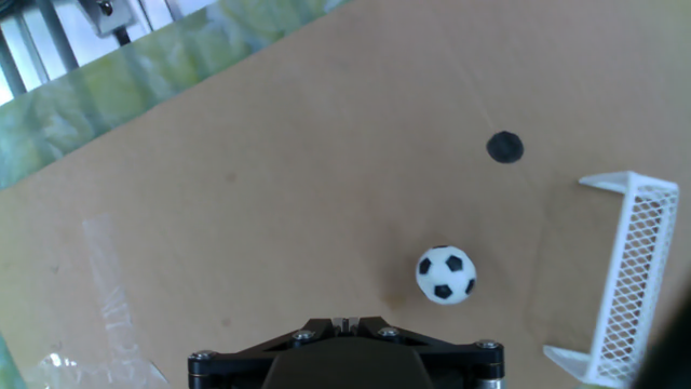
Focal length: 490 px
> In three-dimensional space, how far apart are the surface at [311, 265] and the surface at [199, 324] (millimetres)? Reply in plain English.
The surface at [199, 324] lies at a distance from the surface at [311, 265] of about 84 mm.
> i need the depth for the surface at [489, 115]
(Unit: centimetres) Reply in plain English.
The surface at [489, 115] has a depth from the camera of 32.0 cm.
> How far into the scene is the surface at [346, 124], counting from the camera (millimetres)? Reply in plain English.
Looking through the camera, the surface at [346, 124] is about 323 mm away.
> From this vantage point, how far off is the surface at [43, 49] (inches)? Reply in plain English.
The camera sees the surface at [43, 49] at a depth of 13.1 in.
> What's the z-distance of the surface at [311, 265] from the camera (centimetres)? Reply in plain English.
From the lens, the surface at [311, 265] is about 32.1 cm away.
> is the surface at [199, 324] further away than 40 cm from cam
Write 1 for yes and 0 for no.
0
